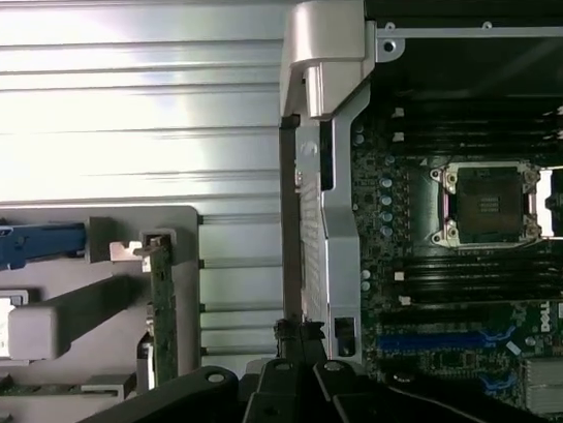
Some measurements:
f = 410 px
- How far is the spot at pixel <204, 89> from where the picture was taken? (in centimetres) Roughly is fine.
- 37 centimetres
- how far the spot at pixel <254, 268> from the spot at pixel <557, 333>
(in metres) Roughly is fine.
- 0.27 metres
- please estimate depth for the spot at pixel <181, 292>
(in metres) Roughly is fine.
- 0.36 metres
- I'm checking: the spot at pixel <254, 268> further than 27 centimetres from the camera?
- yep
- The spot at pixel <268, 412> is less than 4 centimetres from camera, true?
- nope
